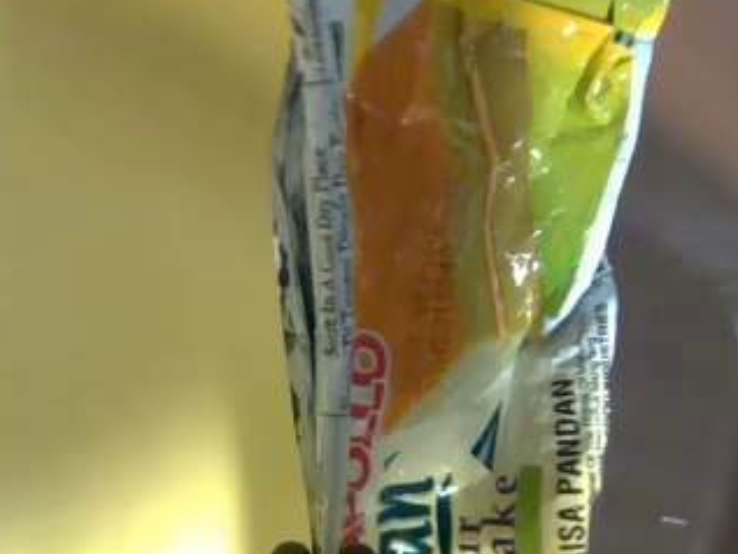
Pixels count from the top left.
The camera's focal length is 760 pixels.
Checking the surface at (646, 166) against the surface at (8, 168), the one with less depth is the surface at (8, 168).
Judging by eye, the surface at (145, 427) is 11.7 cm from the camera.
The distance of the surface at (285, 408) from the surface at (119, 91) is about 6.0 cm.
From the viewpoint of this photo, the surface at (285, 408) is 13.3 cm away.
Measured from the camera, the closer of the surface at (119, 91) and the surface at (720, 380) is the surface at (119, 91).
